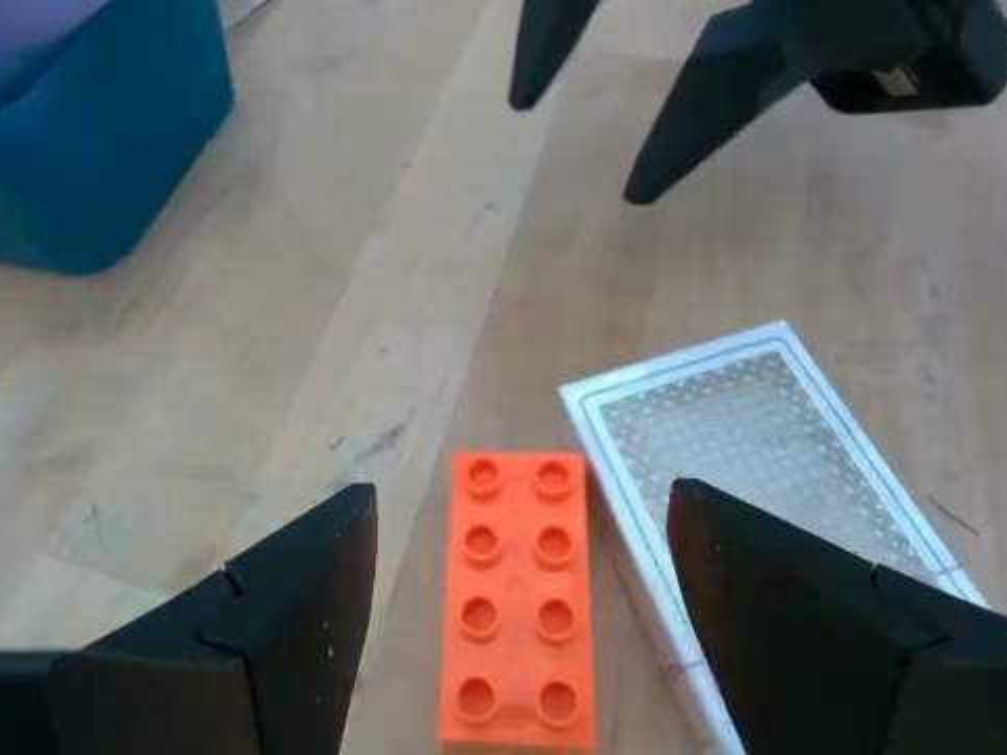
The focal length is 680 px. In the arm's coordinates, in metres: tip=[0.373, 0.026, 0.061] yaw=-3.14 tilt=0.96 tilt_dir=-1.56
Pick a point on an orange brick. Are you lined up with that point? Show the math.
Orange brick: pixel (519, 598)
Spot straight below the gripper: (508, 585)
Gap right in the picture ≈ 0.002 m
Gap up in the picture ≈ -0.003 m
Picture right, in the arm's axes = (cos(yaw), sin(yaw)) = (cos(-3.14), sin(-3.14)) = (-1.000, -0.002)
Picture up, in the arm's axes = (-sin(yaw), cos(yaw)) = (0.002, -1.000)
Move = gap right × picture right + gap up × picture up = 0.002 × (-1.000, -0.002) + (-0.003) × (0.002, -1.000) = (-0.002, 0.003) m
New position = tip + move = (0.373, 0.026) + (-0.002, 0.003) = (0.371, 0.029) m
Length of the move = √((-0.002)² + 0.003²) = 0.004 m
Lined up (within 0.02 m)? 0.004 < 0.02, so yes
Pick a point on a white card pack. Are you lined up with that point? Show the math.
White card pack: pixel (756, 483)
Spot straight below the gripper: (508, 585)
Gap right in the picture ≈ 0.058 m
Gap up in the picture ≈ 0.024 m
Picture right, in the arm's axes = (cos(yaw), sin(yaw)) = (cos(-3.14), sin(-3.14)) = (-1.000, -0.002)
Picture up, in the arm's axes = (-sin(yaw), cos(yaw)) = (0.002, -1.000)
Move = gap right × picture right + gap up × picture up = 0.058 × (-1.000, -0.002) + 0.024 × (0.002, -1.000) = (-0.058, -0.024) m
New position = tip + move = (0.373, 0.026) + (-0.058, -0.024) = (0.315, 0.002) m
Length of the move = √((-0.058)² + (-0.024)²) = 0.063 m
Lined up (within 0.02 m)? 0.063 ≥ 0.02, so no
